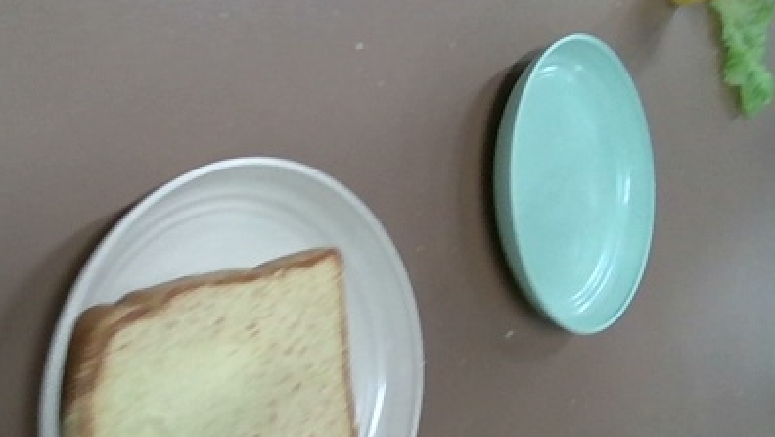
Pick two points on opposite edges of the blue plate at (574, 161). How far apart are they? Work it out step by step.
Actual size ≈ 19.7 cm
Opposite edges: (574, 36), (574, 332)
Size in the image = 332 - 36 = 296 px
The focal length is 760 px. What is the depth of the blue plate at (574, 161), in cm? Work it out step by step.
Distance = focal length × actual size / size in the image = 760 × 19.7 / 296 = 50.6 cm
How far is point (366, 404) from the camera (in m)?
0.382
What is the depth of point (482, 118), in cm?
47.2
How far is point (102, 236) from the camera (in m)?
0.298
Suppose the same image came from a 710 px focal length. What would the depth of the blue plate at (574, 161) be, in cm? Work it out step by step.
Distance = focal length × actual size / size in the image = 710 × 19.7 / 296 = 47.3 cm
